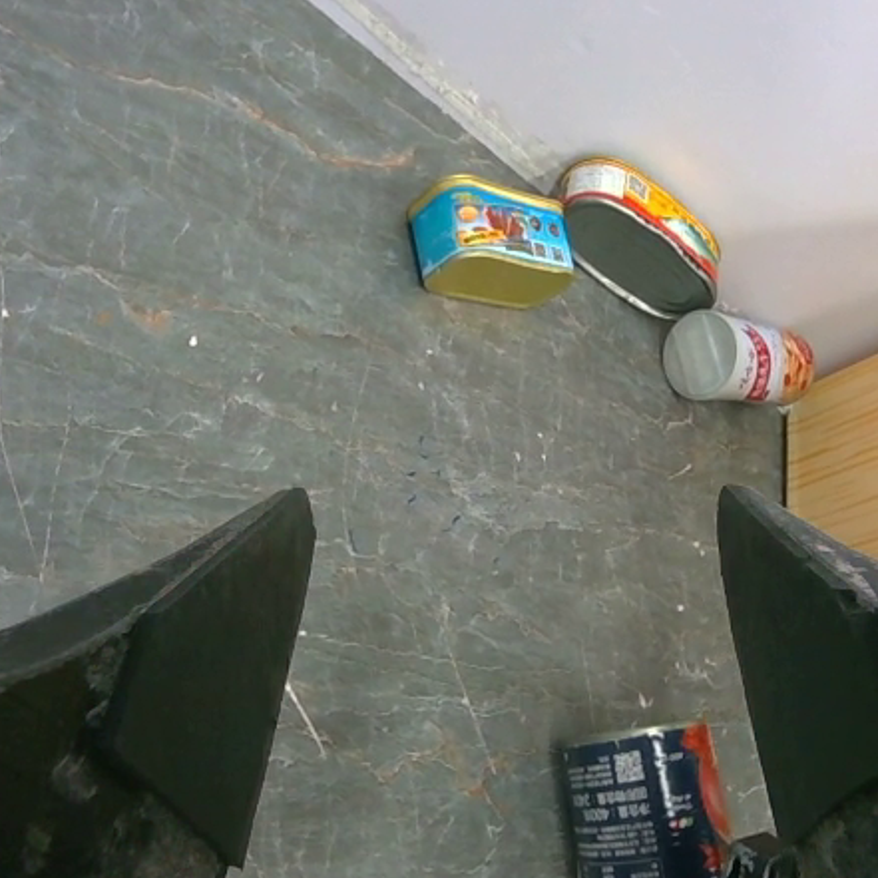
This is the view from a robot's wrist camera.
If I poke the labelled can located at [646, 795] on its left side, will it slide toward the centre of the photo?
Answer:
No
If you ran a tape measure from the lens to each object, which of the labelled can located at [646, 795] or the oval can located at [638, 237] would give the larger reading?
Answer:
The oval can
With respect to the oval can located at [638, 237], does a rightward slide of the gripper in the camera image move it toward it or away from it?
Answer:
Toward it
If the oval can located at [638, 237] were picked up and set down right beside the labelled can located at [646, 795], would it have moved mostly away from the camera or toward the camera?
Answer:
Toward the camera
